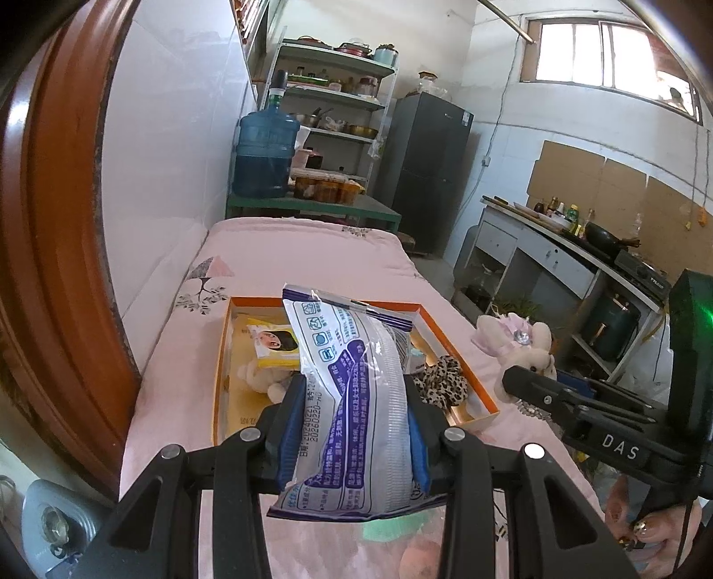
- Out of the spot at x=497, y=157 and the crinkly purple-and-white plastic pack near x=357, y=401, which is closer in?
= crinkly purple-and-white plastic pack near x=357, y=401
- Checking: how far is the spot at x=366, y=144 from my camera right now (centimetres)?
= 203.9
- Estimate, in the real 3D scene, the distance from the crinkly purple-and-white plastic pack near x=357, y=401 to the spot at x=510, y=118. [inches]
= 100.8
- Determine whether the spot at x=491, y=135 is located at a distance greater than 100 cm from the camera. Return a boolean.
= True
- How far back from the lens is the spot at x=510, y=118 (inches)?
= 62.0
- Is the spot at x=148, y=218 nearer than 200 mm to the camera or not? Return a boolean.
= False
